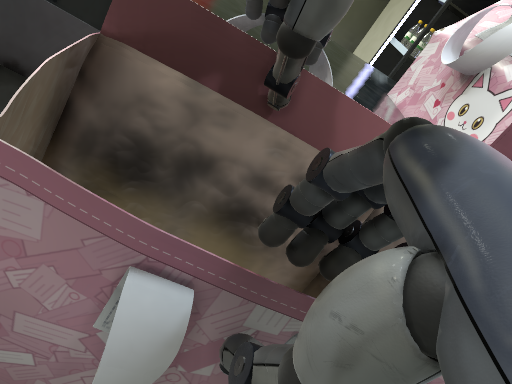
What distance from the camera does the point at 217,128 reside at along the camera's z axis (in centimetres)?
33.3

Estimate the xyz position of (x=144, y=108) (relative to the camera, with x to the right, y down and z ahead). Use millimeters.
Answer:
(-77, -58, 320)

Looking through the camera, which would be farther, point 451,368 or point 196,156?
point 196,156

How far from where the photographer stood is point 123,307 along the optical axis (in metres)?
0.164

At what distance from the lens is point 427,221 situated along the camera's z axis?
0.101 m

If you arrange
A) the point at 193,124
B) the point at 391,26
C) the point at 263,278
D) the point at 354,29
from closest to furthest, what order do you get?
the point at 263,278
the point at 193,124
the point at 354,29
the point at 391,26

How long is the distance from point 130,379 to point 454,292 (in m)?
0.127

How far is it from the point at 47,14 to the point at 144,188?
375 millimetres

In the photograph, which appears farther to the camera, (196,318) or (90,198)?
(196,318)

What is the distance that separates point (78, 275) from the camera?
0.186 meters

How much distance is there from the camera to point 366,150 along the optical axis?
149 millimetres

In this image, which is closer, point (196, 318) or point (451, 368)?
point (451, 368)

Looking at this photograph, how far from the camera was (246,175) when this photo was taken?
1.159 ft

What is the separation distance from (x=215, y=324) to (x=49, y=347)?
0.079 metres

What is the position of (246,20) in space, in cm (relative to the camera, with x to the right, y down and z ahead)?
(-0.7, -13.3, 35.7)

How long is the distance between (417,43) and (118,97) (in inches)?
124.95

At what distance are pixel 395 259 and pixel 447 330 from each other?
0.019 m

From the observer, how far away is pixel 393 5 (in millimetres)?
6384

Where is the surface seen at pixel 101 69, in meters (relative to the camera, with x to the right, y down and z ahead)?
(-0.101, -0.080, 0.302)

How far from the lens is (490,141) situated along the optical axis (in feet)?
1.379

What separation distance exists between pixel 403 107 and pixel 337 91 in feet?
0.988

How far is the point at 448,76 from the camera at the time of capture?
0.529m

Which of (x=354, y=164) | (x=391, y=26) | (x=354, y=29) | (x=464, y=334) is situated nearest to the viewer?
(x=464, y=334)
